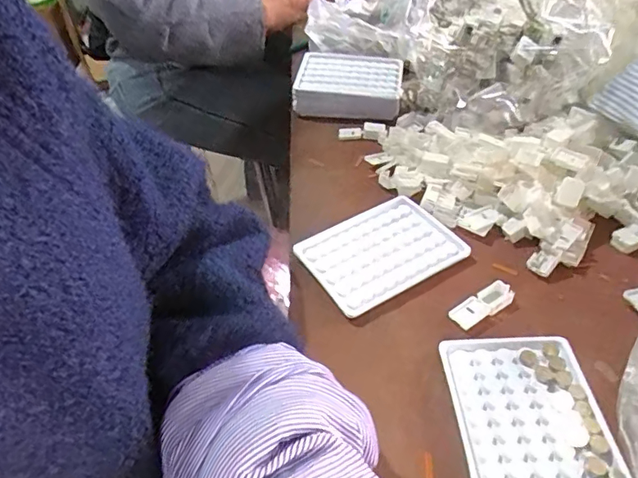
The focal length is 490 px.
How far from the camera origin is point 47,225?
0.213 m

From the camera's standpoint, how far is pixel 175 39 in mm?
806

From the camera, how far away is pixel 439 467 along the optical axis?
0.311 meters

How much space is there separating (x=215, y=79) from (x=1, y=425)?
84.6 cm

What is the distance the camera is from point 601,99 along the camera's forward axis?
0.487m

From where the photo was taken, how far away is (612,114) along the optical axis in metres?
0.494

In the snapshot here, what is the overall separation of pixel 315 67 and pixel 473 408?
49.6cm

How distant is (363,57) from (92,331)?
556mm

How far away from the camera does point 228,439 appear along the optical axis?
0.236 m

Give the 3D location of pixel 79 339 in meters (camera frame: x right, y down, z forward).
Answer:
(-0.107, 0.045, 0.219)

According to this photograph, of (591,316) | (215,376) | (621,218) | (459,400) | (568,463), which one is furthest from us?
(621,218)

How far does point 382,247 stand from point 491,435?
0.603ft

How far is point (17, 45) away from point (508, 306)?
14.46 inches

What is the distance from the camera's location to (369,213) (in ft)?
1.584

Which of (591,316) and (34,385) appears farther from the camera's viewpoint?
(591,316)

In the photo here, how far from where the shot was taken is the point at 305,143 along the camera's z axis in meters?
0.599

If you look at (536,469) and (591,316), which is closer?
(536,469)

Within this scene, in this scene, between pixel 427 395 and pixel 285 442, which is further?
pixel 427 395

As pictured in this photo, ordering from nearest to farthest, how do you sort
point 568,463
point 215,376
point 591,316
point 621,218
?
point 215,376
point 568,463
point 591,316
point 621,218

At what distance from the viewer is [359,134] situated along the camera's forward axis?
0.598 m

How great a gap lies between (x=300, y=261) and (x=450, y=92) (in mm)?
264

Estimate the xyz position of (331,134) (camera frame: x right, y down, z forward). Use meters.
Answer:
(0.015, -0.131, 0.615)

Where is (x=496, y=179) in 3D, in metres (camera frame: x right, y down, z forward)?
(0.168, -0.056, 0.465)
